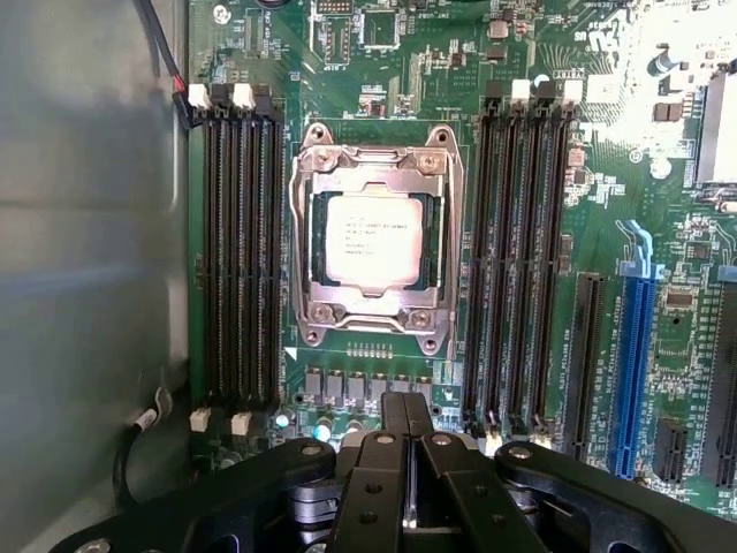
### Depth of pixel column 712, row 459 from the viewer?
19.7 cm

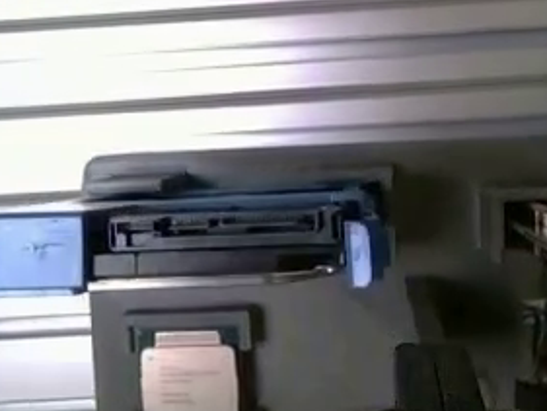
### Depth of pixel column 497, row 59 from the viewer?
33.4 cm

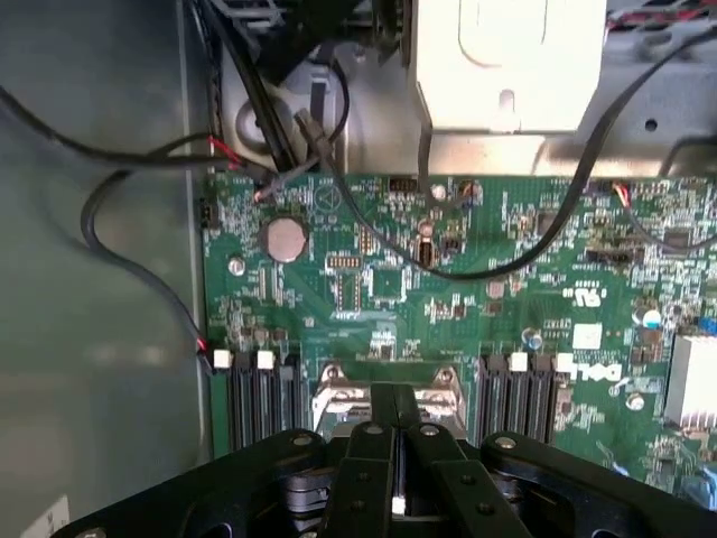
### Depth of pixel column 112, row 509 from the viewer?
7.5 cm

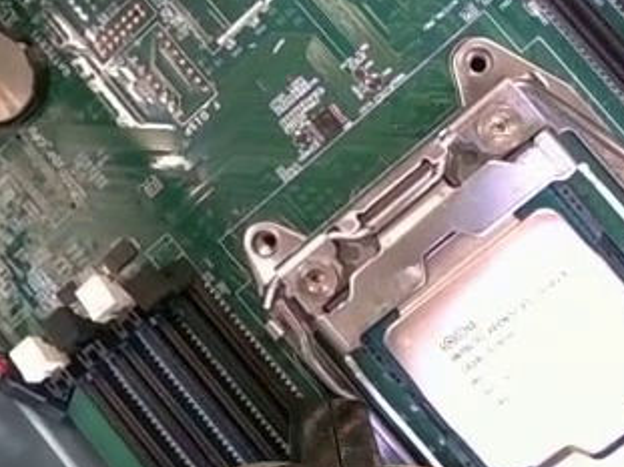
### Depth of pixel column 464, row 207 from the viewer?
15.3 cm

